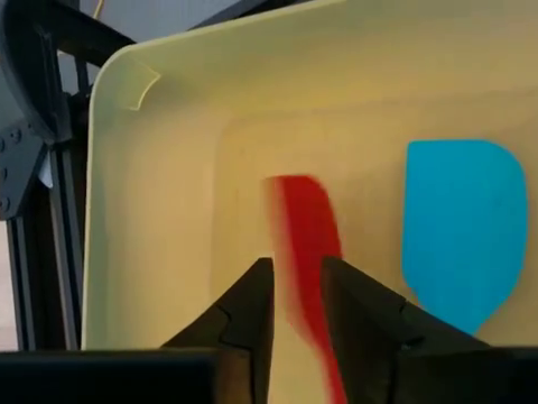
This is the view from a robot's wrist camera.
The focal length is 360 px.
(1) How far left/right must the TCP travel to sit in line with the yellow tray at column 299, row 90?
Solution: Right by 0.3 inches
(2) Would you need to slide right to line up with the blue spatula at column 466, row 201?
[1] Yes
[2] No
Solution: 1
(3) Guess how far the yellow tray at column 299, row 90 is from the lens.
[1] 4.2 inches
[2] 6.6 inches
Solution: 2
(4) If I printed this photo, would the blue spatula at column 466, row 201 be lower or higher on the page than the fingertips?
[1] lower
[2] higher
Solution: 2
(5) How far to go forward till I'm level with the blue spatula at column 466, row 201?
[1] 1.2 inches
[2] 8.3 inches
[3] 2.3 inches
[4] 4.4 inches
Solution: 1
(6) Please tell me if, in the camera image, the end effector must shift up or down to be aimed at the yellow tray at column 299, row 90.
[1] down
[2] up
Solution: 2
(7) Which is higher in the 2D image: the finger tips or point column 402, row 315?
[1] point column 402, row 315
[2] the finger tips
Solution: 2
